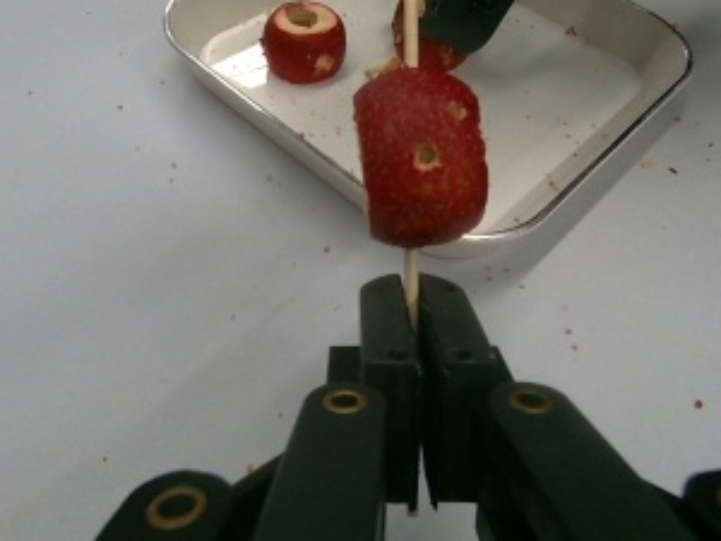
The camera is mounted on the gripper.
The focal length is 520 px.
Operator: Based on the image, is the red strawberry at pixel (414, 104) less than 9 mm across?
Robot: no
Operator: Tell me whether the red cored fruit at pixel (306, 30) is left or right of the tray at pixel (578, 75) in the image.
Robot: left
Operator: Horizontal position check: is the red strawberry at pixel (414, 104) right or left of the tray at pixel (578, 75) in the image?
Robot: left
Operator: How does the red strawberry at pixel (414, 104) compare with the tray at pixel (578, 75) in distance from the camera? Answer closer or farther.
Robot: closer
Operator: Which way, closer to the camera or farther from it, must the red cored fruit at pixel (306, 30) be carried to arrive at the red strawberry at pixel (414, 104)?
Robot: closer
